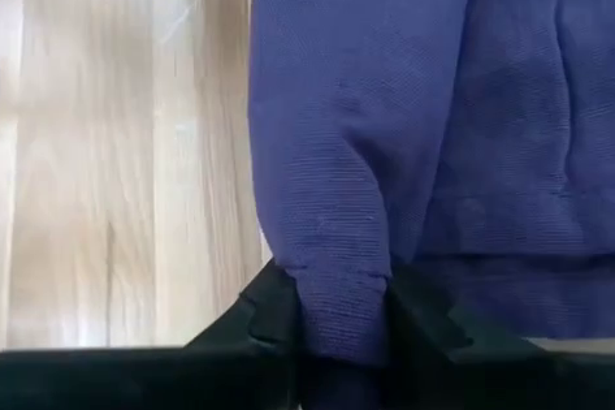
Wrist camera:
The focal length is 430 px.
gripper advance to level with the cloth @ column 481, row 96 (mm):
6
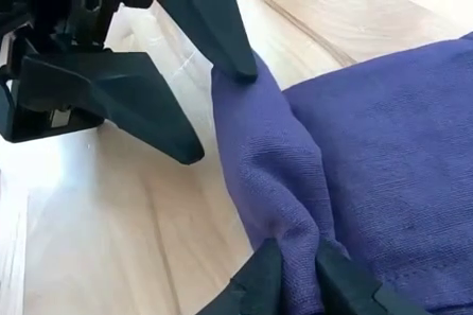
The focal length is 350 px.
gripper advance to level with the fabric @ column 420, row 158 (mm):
25
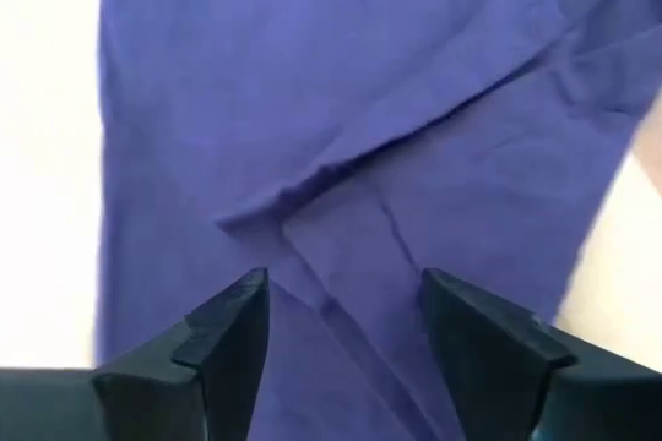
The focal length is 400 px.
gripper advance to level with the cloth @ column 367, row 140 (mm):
42
